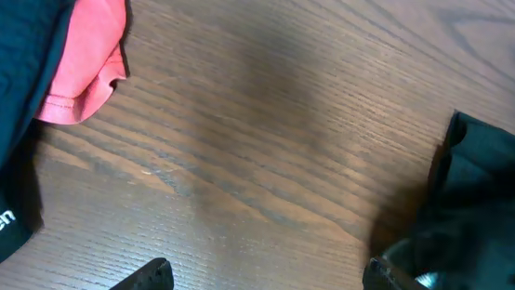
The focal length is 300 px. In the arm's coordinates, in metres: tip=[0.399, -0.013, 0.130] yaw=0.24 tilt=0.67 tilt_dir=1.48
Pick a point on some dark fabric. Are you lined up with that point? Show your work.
Dark fabric: at (19, 28)
Where the gripper would land if lowered straight down: (222, 242)
Offset right in the image: about -0.127 m
Offset up in the image: about 0.124 m
Image right, in the arm's axes = (cos(yaw), sin(yaw)) = (cos(0.24), sin(0.24)) = (0.971, 0.238)
Image up, in the arm's axes = (-sin(yaw), cos(yaw)) = (-0.238, 0.971)
Move = offset right * image right + offset up * image up = -0.127 * (0.971, 0.238) + 0.124 * (-0.238, 0.971) = (-0.153, 0.090) m
Target = tip + move = (0.399, -0.013) + (-0.153, 0.090) = (0.246, 0.077) m
Distance to move = sqrt((-0.153)^2 + 0.090^2) = 0.178 m
Lined up (within 0.02 m)? 0.178 >= 0.02, so no
